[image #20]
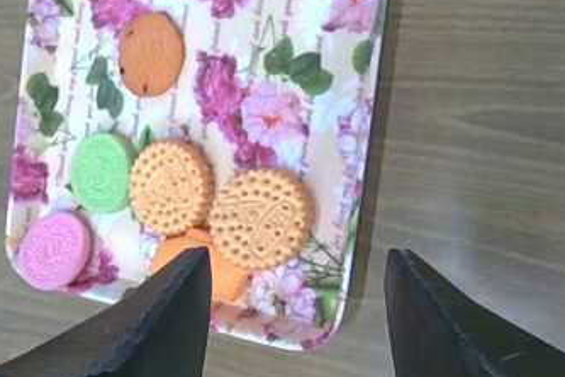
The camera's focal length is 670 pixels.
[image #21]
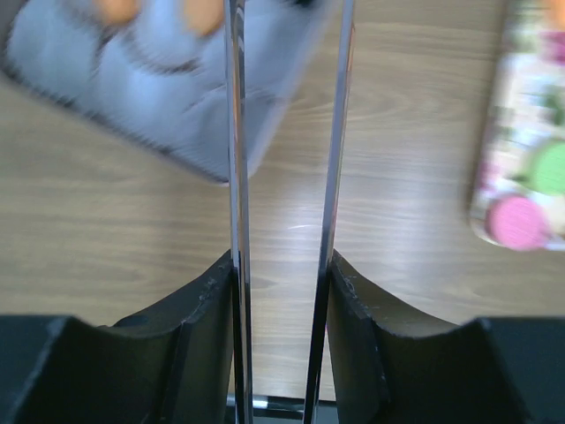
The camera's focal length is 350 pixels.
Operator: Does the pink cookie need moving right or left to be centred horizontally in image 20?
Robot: Right.
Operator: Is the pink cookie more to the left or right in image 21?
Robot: Right.
